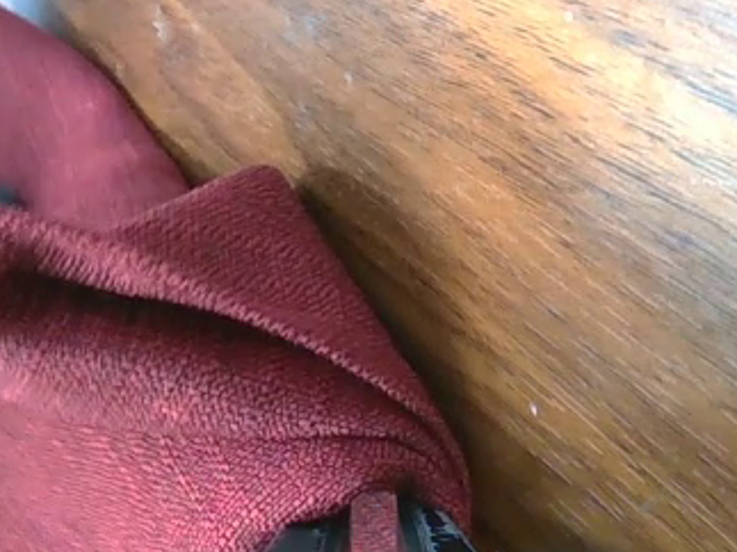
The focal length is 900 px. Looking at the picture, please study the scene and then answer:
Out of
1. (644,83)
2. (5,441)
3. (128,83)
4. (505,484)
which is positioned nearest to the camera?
(644,83)

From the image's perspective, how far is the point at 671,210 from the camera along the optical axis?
88 millimetres

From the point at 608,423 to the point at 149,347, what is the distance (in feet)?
0.21

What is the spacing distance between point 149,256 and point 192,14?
67 millimetres

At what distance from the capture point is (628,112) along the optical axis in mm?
90

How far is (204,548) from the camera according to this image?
13.4 cm

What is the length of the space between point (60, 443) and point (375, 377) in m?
0.06

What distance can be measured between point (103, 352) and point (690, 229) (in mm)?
81

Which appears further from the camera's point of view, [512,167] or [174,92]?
[174,92]

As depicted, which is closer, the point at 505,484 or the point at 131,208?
the point at 505,484

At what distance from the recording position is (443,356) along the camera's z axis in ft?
0.43

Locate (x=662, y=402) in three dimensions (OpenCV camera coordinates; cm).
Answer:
(3.2, 1.4, 9.6)

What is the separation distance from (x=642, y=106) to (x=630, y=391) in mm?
32

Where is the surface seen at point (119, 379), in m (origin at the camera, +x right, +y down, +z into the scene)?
(-0.035, 0.015, 0.127)

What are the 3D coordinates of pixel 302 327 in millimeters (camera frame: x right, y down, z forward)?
(-9, 7, 128)

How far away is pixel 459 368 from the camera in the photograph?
0.427 feet

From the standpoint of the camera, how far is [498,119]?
4.22 inches

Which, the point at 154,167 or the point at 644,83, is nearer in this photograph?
the point at 644,83

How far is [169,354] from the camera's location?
0.13 meters

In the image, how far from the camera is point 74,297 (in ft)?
0.43

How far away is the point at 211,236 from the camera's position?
5.26 inches

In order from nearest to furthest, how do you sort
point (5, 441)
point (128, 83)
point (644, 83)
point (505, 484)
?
point (644, 83) → point (505, 484) → point (5, 441) → point (128, 83)

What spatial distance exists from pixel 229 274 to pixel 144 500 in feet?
0.14
